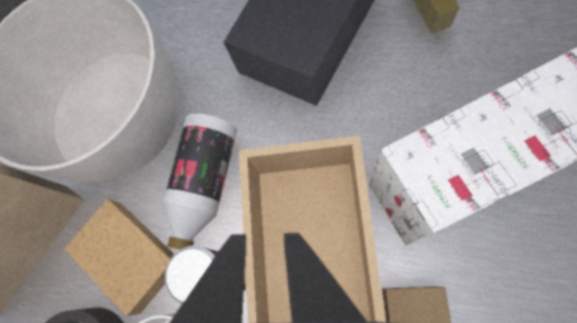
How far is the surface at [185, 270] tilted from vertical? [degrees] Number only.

90

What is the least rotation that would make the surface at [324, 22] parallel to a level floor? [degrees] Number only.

0

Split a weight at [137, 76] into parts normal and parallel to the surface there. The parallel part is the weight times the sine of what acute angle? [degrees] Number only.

0

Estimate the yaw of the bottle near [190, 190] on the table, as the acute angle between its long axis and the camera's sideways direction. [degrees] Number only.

79

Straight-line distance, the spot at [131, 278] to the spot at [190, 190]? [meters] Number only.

0.129

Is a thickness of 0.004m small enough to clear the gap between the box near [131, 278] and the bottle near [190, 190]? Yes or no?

Yes.

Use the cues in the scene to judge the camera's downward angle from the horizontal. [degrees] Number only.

72

